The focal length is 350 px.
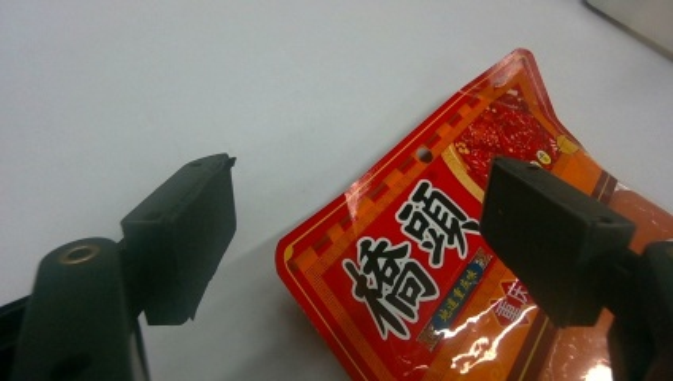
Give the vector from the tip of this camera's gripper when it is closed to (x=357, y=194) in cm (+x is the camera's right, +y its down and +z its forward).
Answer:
(0.4, 0.6, 3.0)

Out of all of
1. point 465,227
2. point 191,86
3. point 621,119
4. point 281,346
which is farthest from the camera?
point 621,119

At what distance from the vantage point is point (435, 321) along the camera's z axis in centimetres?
11.8

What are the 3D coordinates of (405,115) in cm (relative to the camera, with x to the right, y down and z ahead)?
(3.9, -4.2, 19.3)

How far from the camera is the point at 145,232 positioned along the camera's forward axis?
0.069 meters

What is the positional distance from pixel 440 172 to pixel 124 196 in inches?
5.11

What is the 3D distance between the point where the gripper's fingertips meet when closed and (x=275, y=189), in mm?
50

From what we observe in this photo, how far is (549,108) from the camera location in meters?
0.195

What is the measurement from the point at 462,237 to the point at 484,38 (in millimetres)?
194

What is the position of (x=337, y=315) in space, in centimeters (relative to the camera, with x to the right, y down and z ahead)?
(0.0, 3.7, 10.2)

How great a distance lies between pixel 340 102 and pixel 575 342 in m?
0.146

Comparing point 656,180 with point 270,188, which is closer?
point 270,188

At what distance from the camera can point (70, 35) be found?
174mm

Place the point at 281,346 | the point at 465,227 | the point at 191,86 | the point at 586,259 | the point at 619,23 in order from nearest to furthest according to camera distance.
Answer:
the point at 586,259, the point at 281,346, the point at 465,227, the point at 191,86, the point at 619,23

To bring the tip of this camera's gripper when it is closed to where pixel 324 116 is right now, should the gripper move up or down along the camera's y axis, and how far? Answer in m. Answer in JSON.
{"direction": "up", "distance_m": 0.034}

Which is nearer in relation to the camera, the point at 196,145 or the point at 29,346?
the point at 29,346

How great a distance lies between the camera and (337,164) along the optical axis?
0.532ft

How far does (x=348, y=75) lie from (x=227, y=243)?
0.449 ft

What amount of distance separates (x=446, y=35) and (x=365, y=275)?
0.685 feet

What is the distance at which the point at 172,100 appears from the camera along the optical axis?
0.164 metres

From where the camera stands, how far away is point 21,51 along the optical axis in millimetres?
162

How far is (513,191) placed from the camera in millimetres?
91

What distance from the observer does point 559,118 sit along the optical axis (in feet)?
0.730

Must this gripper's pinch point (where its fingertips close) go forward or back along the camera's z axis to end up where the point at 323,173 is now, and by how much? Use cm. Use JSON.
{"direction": "forward", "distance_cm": 4.9}

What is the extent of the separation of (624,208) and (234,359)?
0.178 meters

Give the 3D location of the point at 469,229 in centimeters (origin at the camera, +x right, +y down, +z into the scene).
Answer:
(5.5, 1.6, 14.3)

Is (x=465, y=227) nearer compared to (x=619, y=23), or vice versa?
(x=465, y=227)
